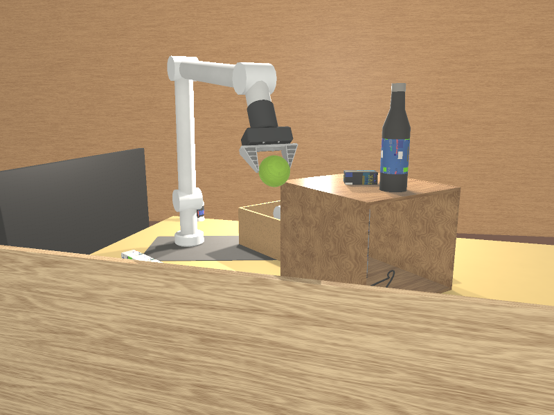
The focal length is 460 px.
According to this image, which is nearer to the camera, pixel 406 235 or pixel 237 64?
pixel 237 64

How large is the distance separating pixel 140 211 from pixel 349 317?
127.3cm

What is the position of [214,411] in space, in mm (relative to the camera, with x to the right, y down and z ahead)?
(-122, 399, 898)

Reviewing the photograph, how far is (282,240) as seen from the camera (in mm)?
1177

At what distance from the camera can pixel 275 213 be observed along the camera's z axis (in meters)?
1.363

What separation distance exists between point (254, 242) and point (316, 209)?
0.409m

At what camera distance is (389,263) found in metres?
1.272

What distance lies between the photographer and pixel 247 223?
1.422m

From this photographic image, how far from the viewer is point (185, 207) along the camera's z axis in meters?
1.429

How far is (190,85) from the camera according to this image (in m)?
1.354

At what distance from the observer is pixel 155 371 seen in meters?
0.919

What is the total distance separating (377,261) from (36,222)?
987 millimetres

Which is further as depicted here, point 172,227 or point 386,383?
point 172,227

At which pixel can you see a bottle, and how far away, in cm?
(395, 144), 98.1 cm

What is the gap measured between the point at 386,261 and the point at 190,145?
670mm

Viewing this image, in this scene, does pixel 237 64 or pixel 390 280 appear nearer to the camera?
pixel 237 64

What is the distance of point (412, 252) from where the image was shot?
1199 millimetres

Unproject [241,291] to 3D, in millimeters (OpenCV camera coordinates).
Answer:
(-64, 150, 822)

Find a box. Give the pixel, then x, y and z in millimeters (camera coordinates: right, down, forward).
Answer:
(360, 177), at (198, -71, 1093)
